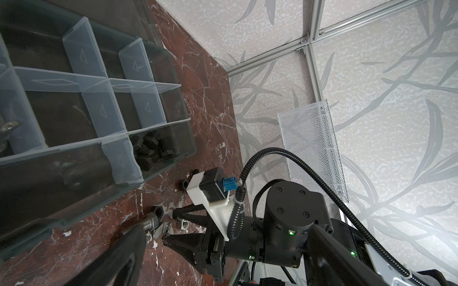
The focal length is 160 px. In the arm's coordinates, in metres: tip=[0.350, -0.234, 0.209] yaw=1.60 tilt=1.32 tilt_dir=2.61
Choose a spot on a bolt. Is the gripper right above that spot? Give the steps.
Bolt: at (150, 222)
Where the gripper would land: (54, 237)
Error right in the picture ≈ 0.101 m
Error up in the picture ≈ 0.019 m
Picture right, in the arm's axes = (cos(yaw), sin(yaw)) = (cos(1.60), sin(1.60)) = (-0.029, 1.000)
Picture up, in the arm's axes = (-sin(yaw), cos(yaw)) = (-1.000, -0.029)
Move = error right × picture right + error up × picture up = 0.101 × (-0.029, 1.000) + 0.019 × (-1.000, -0.029) = (-0.022, 0.100) m
New position = tip + move = (0.350, -0.234) + (-0.022, 0.100) = (0.328, -0.134) m
Distance to move = √((-0.022)² + 0.100²) = 0.102 m
Lined up (within 0.02 m)? 0.102 ≥ 0.02, so no
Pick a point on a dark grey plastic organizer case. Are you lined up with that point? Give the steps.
Dark grey plastic organizer case: at (81, 93)
Where the gripper would land: (54, 237)
Error right in the picture ≈ -0.037 m, ignoring height (the point only appears right of the landing spot because of the viewpoint)
Error up in the picture ≈ 0.152 m
Picture right, in the arm's axes = (cos(yaw), sin(yaw)) = (cos(1.60), sin(1.60)) = (-0.029, 1.000)
Picture up, in the arm's axes = (-sin(yaw), cos(yaw)) = (-1.000, -0.029)
Move = error right × picture right + error up × picture up = -0.037 × (-0.029, 1.000) + 0.152 × (-1.000, -0.029) = (-0.151, -0.041) m
New position = tip + move = (0.350, -0.234) + (-0.151, -0.041) = (0.199, -0.275) m
Distance to move = √((-0.151)² + (-0.041)²) = 0.156 m
Lined up (within 0.02 m)? 0.156 ≥ 0.02, so no
